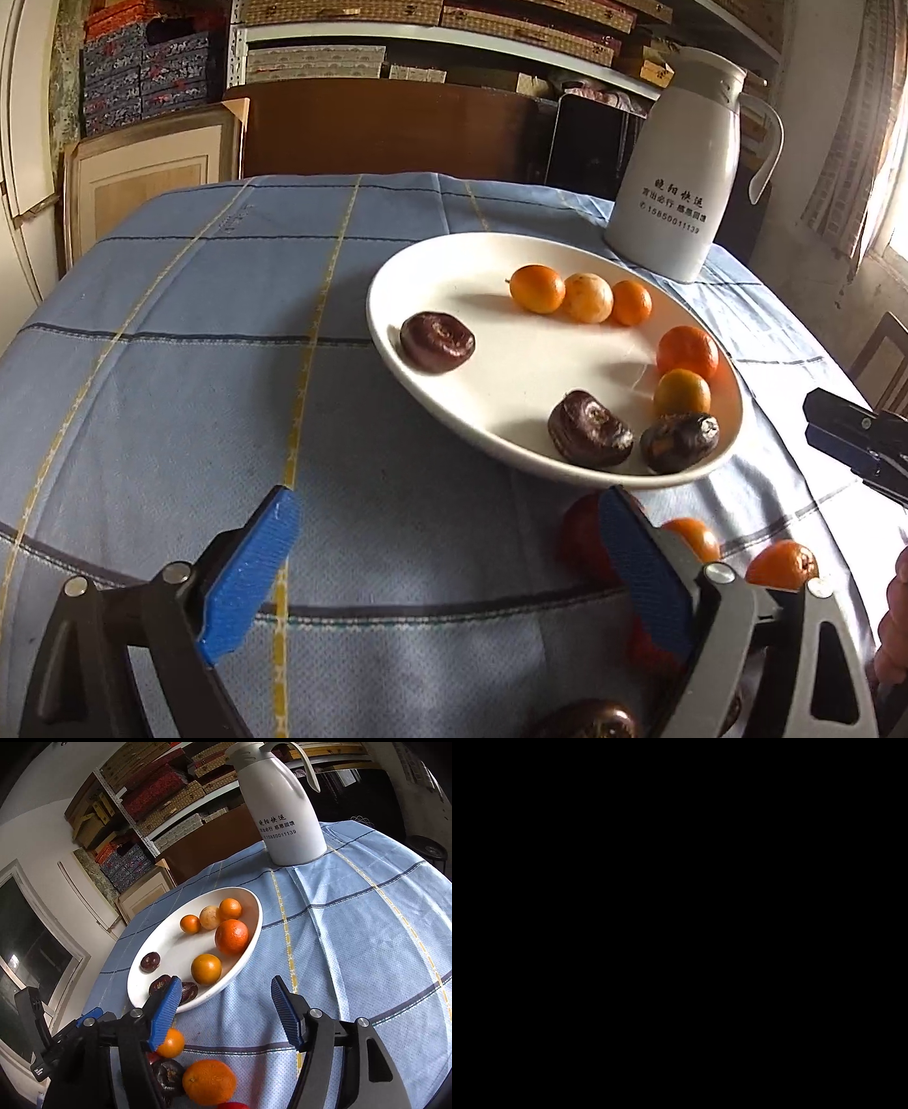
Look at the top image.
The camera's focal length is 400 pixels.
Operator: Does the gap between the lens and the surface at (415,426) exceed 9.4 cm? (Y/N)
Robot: Y.
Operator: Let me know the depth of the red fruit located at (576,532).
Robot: Somewhere near 14.9 cm.
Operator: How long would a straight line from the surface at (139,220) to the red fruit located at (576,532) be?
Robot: Best guess: 54.2 cm.
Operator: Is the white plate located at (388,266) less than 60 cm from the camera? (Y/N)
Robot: Y.
